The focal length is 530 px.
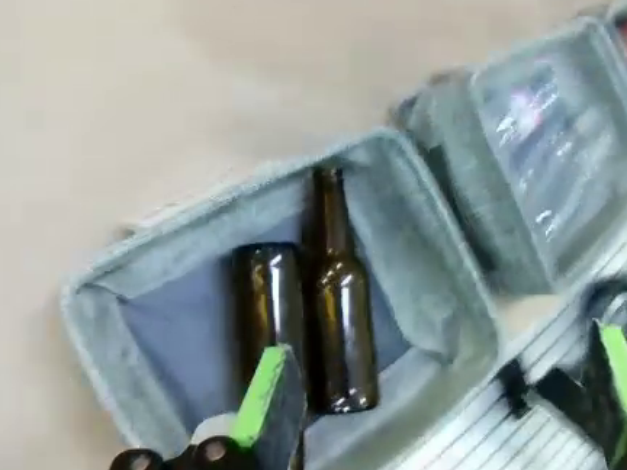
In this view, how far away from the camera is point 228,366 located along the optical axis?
1.291 feet

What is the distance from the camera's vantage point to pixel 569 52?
580 millimetres

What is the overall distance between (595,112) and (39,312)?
25.56 inches

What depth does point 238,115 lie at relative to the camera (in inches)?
17.28

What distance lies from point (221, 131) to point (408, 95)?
20.3cm

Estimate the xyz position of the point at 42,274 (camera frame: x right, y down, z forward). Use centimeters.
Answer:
(-20.0, 3.1, 35.3)

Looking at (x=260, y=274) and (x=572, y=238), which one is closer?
(x=260, y=274)

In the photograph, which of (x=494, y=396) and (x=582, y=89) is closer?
(x=582, y=89)

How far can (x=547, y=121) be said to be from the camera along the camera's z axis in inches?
23.24

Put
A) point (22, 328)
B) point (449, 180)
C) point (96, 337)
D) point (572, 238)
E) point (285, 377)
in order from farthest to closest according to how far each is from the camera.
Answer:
point (572, 238), point (449, 180), point (22, 328), point (96, 337), point (285, 377)

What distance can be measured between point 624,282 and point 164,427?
2.524 feet

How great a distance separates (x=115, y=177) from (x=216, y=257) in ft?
0.33

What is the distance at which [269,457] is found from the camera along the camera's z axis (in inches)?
4.39

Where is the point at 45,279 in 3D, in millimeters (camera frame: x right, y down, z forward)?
(-197, 34, 354)

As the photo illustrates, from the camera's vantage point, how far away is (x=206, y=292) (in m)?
0.40

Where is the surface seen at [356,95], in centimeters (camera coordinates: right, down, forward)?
(4.0, -13.4, 49.1)

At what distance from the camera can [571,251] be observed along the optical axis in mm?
511

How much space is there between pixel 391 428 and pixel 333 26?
1.245 ft

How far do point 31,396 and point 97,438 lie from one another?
0.06 metres

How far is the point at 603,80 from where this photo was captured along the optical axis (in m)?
0.57

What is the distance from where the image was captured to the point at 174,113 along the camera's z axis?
1.364 feet

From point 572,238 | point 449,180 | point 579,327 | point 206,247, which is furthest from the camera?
point 579,327

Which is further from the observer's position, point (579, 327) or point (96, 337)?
point (579, 327)
